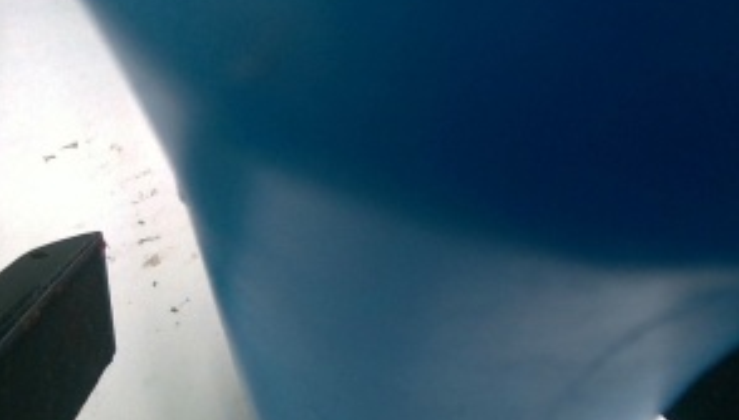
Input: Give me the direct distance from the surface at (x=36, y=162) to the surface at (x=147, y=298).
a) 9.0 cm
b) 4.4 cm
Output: a
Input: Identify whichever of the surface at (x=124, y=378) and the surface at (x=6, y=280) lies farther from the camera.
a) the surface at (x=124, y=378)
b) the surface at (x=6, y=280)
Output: a
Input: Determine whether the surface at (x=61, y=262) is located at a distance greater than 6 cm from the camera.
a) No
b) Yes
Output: b
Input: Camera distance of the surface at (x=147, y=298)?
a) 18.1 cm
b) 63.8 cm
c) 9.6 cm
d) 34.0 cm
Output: a
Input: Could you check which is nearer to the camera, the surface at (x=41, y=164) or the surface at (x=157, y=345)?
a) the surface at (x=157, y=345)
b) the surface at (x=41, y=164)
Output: a
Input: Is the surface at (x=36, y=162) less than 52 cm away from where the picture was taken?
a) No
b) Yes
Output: b
